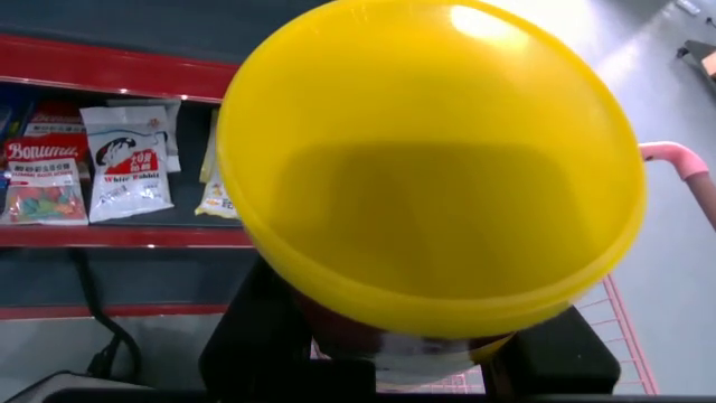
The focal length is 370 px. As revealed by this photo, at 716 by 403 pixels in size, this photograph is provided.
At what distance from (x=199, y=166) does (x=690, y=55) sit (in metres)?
3.34

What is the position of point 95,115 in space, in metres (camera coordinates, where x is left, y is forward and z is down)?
(0.479, 0.677, -0.165)

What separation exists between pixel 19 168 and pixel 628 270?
6.803 ft

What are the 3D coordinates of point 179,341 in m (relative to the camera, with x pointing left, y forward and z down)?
(0.492, 1.032, 0.387)

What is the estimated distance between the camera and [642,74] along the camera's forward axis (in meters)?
2.40

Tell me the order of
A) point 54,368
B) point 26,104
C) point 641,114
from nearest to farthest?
point 26,104
point 54,368
point 641,114

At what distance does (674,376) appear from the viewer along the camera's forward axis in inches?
56.77

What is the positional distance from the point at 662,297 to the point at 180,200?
1952 mm

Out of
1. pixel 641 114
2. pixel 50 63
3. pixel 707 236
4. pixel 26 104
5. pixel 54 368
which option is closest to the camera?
pixel 50 63

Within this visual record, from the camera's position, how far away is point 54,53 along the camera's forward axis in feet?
1.03

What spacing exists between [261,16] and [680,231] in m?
2.24

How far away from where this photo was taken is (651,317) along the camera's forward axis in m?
1.54

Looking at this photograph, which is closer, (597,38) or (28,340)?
(28,340)

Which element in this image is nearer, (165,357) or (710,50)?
(165,357)

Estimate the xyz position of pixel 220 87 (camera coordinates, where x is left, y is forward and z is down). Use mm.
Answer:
(130, 355, -113)

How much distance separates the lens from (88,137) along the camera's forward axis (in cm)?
66.9

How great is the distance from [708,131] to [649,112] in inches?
16.47

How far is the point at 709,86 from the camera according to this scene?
248.1cm

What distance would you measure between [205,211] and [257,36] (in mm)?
413

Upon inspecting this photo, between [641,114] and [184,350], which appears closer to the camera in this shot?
[184,350]

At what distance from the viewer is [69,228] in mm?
647

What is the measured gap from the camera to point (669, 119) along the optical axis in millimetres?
2294

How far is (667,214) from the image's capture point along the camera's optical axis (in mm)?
1825
